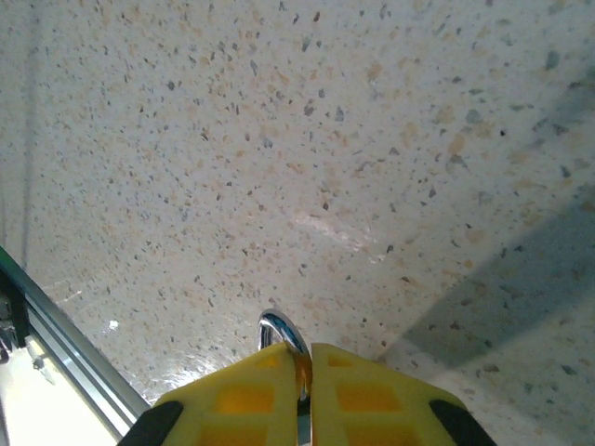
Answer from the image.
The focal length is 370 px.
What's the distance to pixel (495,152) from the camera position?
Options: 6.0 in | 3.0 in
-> 3.0 in
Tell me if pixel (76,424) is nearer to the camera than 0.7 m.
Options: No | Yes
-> Yes
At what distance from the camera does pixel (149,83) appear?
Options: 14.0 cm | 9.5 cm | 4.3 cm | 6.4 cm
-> 14.0 cm
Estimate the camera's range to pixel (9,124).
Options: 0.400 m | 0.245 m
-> 0.245 m
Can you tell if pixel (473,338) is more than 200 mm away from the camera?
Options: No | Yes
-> No
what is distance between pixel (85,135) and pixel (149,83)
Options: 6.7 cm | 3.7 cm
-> 6.7 cm
